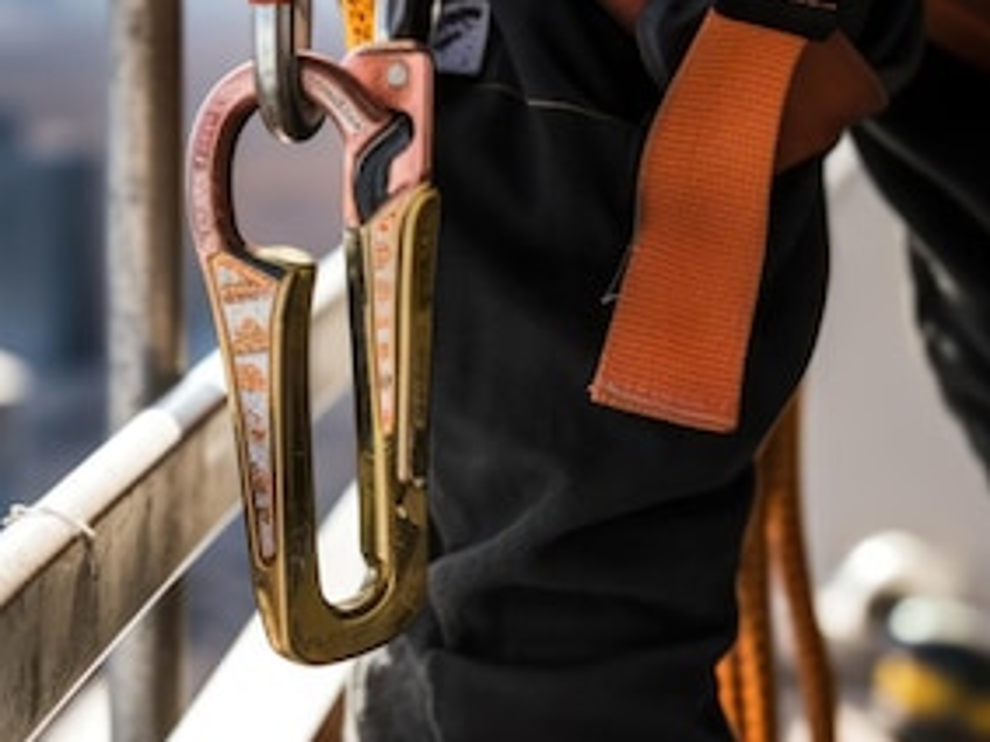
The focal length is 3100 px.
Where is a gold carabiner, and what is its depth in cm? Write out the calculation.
Location: (281, 344)
Endpoints: (330, 64), (330, 659)
Span in pixels = 659 - 64 = 595 px
True span ≈ 20.7 cm
Depth = focal length · true span / span in pixels = 3100 · 20.7 / 595 = 107.8 cm
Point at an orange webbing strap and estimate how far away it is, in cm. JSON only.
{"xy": [739, 113], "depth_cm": 109.8}
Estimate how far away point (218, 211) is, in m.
1.098
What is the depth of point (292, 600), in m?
1.065
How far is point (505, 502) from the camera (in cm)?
111.7
